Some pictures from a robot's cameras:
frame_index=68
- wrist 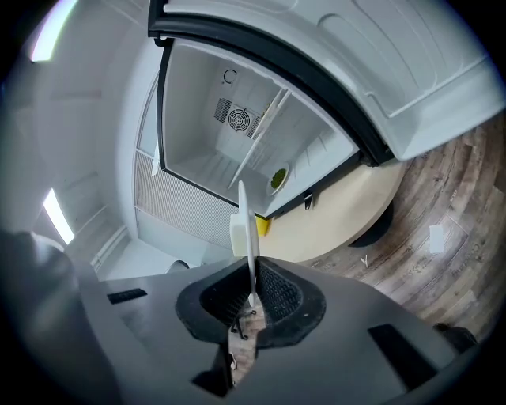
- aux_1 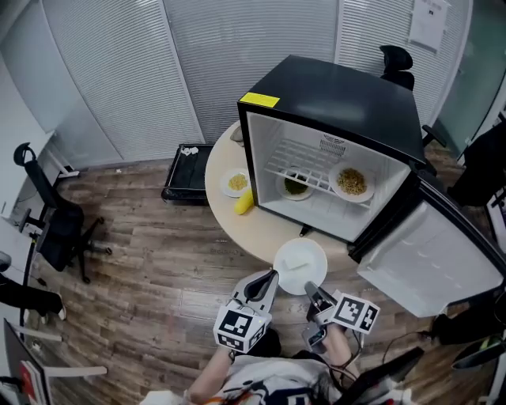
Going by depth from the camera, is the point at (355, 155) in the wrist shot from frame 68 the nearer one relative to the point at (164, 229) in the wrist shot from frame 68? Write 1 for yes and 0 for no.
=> 1
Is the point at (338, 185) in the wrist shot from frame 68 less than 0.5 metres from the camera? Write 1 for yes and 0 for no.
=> 1
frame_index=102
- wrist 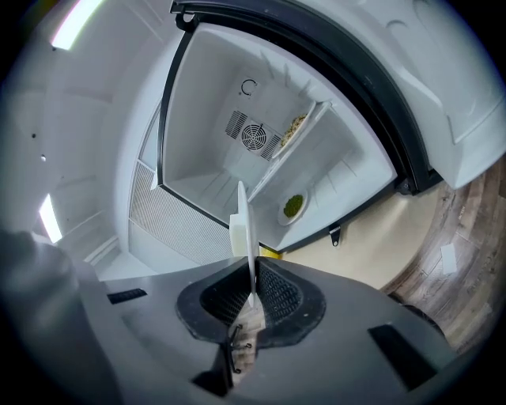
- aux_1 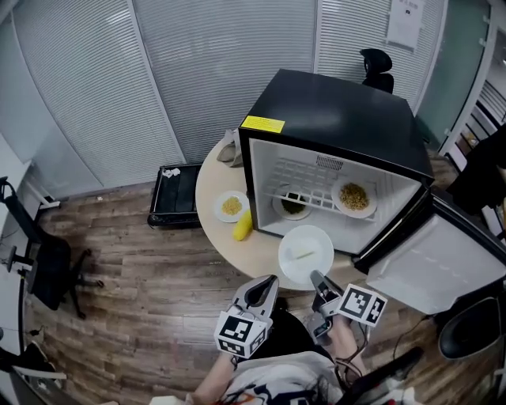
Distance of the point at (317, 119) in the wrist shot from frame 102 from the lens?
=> 0.161 metres
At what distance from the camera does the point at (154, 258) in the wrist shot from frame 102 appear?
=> 1.857 metres
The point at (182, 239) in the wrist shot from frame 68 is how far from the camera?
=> 2.096 metres
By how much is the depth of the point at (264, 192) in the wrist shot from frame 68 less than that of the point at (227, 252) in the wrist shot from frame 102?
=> 1.155 metres
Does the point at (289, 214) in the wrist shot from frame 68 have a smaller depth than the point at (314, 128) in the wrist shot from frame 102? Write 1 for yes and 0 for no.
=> 0
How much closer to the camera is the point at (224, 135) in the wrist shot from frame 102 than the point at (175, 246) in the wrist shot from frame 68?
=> 1.848 metres
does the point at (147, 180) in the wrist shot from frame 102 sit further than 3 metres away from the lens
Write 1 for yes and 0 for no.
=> 0
